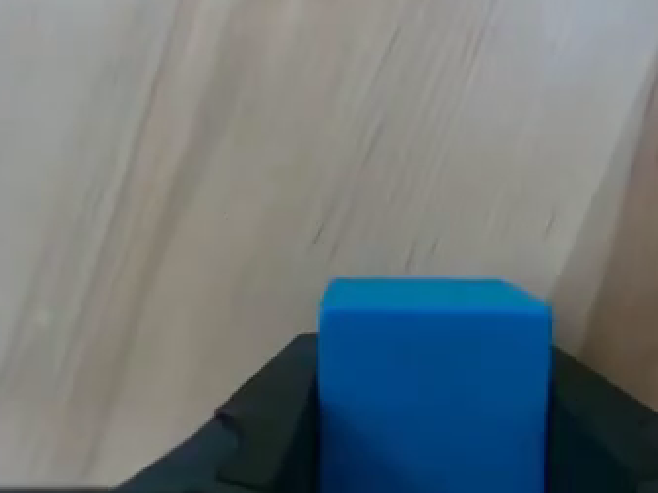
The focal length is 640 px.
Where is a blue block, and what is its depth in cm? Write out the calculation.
Location: (437, 342)
Edges: (318, 397), (546, 401)
Span in pixels = sqrt((546 - 318)^2 + (401 - 397)^2) = 228 px
True span ≈ 3.0 cm
Depth = focal length * true span / span in pixels = 640 * 3.0 / 228 = 8.4 cm
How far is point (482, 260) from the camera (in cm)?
10.9
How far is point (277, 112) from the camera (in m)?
0.108
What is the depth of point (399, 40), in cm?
10.6
